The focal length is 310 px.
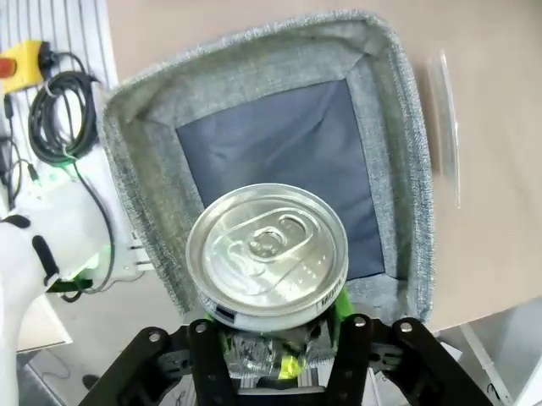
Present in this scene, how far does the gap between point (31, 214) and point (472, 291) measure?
59.5 cm

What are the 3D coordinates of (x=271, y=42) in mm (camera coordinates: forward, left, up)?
(203, 0, 122)

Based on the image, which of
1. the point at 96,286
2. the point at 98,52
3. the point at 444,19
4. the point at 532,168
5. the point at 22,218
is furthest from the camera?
the point at 96,286

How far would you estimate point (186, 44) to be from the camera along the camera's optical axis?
0.250m

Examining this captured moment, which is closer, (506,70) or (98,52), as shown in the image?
(506,70)

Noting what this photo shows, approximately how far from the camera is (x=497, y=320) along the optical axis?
0.988 m

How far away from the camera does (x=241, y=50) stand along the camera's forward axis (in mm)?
206

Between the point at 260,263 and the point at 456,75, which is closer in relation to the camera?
the point at 260,263

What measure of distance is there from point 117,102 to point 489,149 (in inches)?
13.95

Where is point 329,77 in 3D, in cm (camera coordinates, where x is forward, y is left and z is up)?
(24.8, -5.0, 11.5)

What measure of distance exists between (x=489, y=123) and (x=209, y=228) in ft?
1.006

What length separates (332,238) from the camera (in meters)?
0.114

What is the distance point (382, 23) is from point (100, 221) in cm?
46.4

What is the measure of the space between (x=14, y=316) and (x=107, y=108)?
0.269m

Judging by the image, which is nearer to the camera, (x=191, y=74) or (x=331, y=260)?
(x=331, y=260)

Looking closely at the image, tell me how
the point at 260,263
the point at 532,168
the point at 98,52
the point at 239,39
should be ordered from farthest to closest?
the point at 98,52 → the point at 532,168 → the point at 239,39 → the point at 260,263

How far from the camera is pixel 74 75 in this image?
1.232 feet

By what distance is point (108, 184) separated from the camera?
1.486ft

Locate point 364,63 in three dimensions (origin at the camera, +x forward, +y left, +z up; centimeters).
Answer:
(23.7, -8.0, 12.5)

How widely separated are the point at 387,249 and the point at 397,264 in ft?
0.062

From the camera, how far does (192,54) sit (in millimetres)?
187

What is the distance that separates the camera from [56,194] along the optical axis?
377 millimetres

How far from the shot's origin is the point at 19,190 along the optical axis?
430 millimetres
